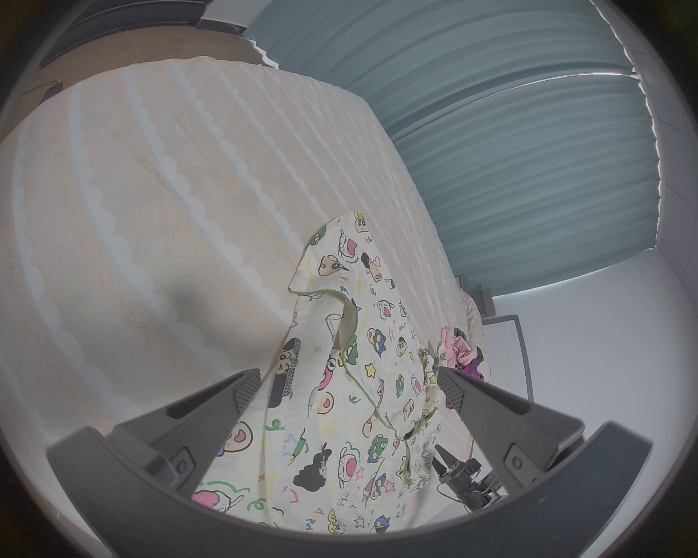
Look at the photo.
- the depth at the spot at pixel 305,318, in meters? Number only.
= 0.197
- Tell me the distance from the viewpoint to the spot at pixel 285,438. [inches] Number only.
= 4.7
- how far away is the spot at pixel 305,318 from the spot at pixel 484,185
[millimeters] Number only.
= 1538
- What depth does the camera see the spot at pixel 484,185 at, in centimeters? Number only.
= 108.7
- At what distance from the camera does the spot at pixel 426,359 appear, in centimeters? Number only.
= 43.8
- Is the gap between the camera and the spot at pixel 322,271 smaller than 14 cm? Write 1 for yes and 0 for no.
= 0
